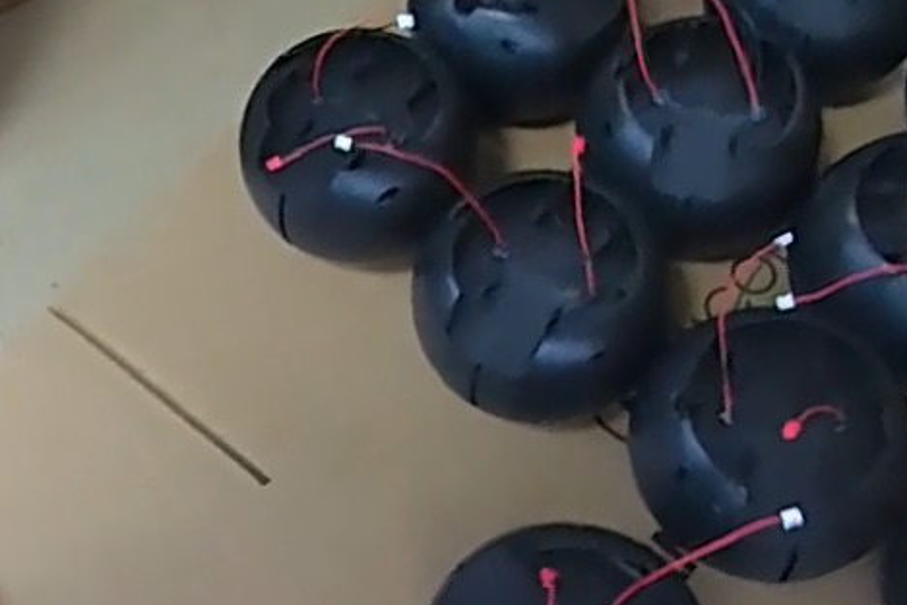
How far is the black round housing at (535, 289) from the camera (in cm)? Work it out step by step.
Endpoints: (411, 297), (668, 297)
Real span ≈ 13.5 cm
Span in the image = 668 − 411 = 257 px
Focal length ≈ 1080 px
Depth = focal length × real span / span in the image = 1080 × 13.5 / 257 = 56.7 cm
